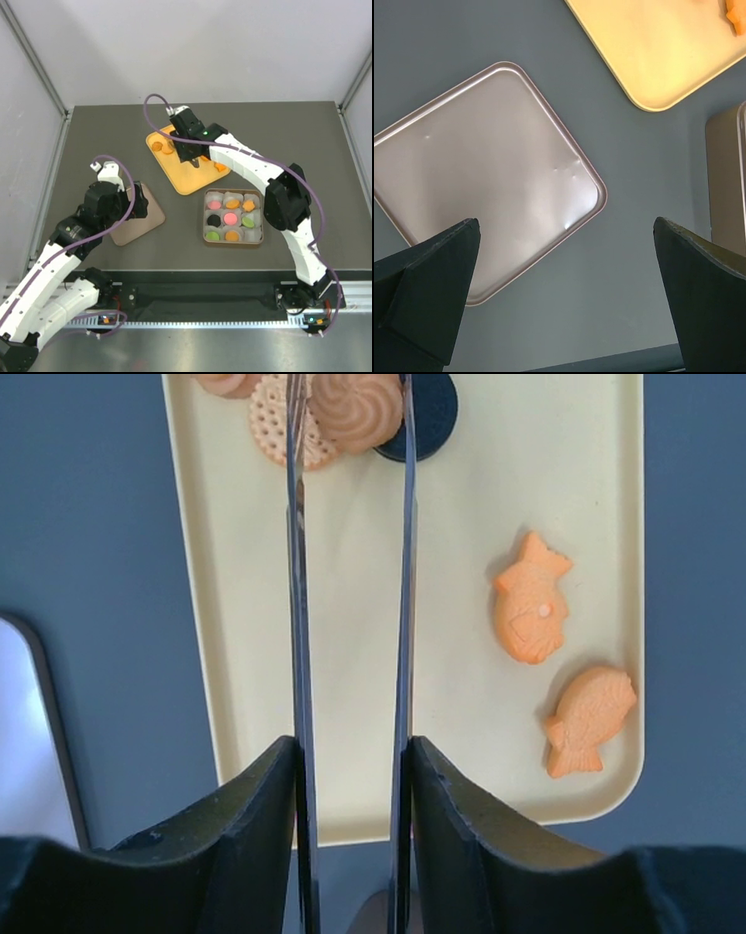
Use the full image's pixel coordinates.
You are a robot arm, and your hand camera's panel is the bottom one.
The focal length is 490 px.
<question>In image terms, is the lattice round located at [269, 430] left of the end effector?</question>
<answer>Yep.</answer>
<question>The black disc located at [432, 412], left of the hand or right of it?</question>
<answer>To bring the tool in line with the black disc located at [432, 412], nudge it right.</answer>
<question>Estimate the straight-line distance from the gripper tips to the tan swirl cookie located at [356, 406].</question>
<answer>The gap between the jaw tips and the tan swirl cookie located at [356, 406] is about 16 cm.</answer>
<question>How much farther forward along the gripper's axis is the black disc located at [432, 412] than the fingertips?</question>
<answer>Ignoring sideways offset, the black disc located at [432, 412] is ahead of the fingertips along the tool axis by 16 cm.</answer>
